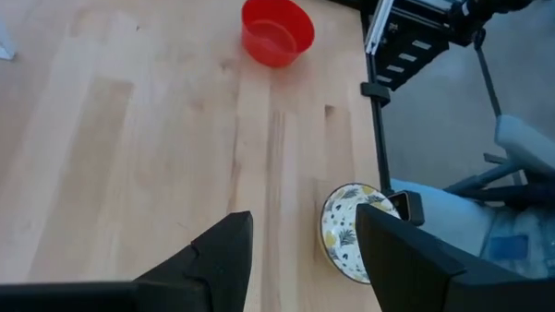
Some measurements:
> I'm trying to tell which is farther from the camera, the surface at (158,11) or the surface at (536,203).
The surface at (536,203).
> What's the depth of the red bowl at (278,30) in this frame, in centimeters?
51.0 cm.
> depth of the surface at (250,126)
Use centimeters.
42.3 cm.
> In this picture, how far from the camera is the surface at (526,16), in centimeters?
269.6 cm.
